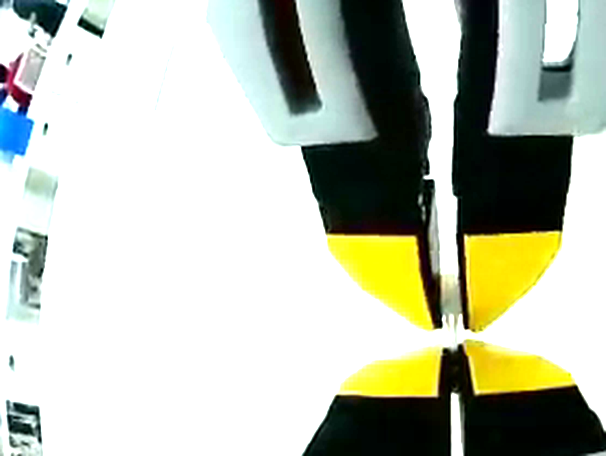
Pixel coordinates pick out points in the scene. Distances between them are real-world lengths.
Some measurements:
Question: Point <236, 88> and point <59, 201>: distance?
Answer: Around 784 mm, point to point.

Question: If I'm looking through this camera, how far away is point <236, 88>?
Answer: Roughly 438 mm from the viewpoint.

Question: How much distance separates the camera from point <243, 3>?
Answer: Estimated at 67 mm.

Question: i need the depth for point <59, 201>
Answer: Looks like 1009 mm.

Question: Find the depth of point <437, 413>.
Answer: Somewhere near 83 mm.

